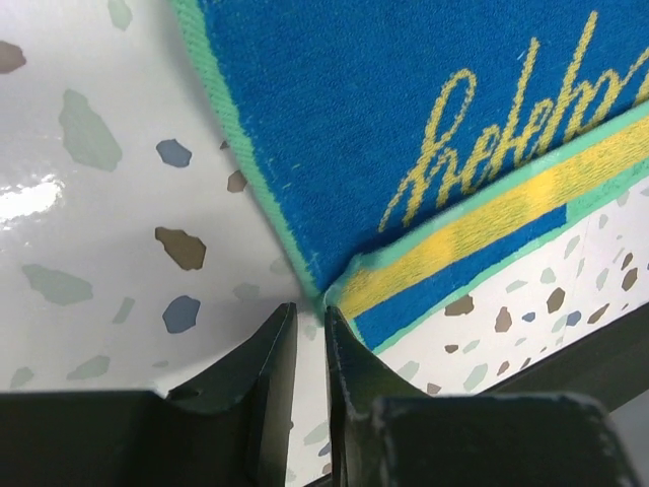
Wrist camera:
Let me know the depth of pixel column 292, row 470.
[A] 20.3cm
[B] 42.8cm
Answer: [A] 20.3cm
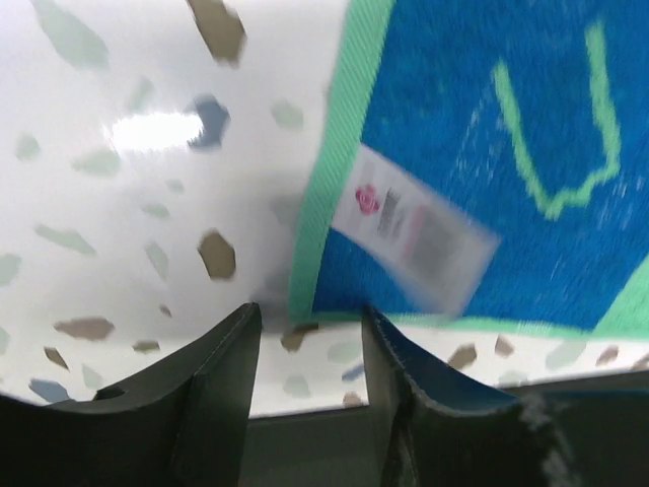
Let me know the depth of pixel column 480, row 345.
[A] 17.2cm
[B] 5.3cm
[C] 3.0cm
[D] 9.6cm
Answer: [A] 17.2cm
